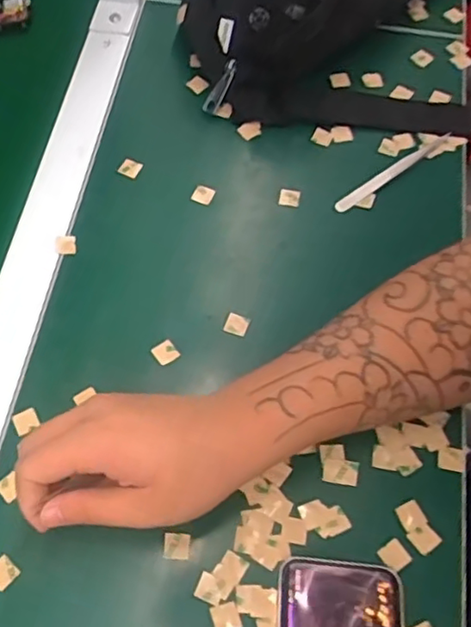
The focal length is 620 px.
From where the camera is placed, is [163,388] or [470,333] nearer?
[470,333]

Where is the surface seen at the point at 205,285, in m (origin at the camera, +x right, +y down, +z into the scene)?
(-0.025, -0.022, 0.500)

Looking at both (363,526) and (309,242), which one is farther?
(309,242)

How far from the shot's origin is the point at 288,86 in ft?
1.748

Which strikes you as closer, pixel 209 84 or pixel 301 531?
pixel 301 531

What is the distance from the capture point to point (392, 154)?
0.537 metres

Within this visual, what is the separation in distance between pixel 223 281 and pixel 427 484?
21.2 centimetres

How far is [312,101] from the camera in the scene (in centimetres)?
54.3

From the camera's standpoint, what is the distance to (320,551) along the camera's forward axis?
0.376 m

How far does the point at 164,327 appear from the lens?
1.673 ft

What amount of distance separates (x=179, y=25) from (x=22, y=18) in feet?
0.511

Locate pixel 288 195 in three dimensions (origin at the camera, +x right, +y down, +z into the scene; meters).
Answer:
(0.041, -0.093, 0.503)

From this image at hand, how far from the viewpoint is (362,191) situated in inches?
19.99

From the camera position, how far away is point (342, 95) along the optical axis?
561 mm

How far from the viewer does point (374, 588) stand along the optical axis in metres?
0.364

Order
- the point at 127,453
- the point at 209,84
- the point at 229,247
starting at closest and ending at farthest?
the point at 127,453, the point at 229,247, the point at 209,84

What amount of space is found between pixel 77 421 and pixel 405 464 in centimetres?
21.7

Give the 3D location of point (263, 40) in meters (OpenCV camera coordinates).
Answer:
(0.021, -0.220, 0.516)

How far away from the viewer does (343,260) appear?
503 mm

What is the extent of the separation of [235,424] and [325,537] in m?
0.105

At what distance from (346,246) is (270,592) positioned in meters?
0.268

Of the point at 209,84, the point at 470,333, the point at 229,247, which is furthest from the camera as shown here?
the point at 209,84

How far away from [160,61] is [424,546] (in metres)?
0.454
